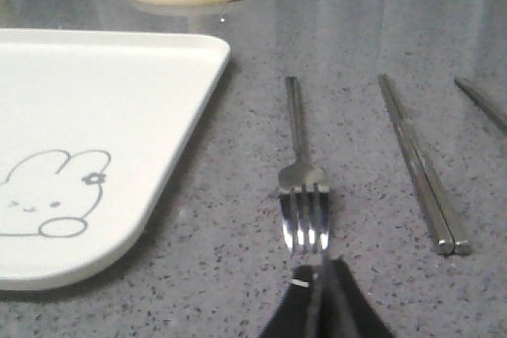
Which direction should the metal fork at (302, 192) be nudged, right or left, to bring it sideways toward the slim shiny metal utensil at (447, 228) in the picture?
right
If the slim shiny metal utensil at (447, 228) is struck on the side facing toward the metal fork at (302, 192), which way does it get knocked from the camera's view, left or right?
right
